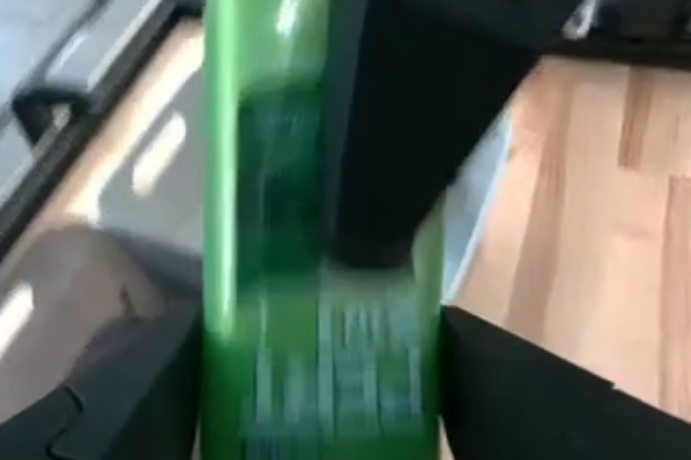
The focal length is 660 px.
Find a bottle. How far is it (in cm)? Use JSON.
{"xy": [321, 444], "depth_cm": 9.1}
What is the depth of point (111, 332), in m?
0.398
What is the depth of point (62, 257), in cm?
35.3
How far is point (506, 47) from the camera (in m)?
0.083
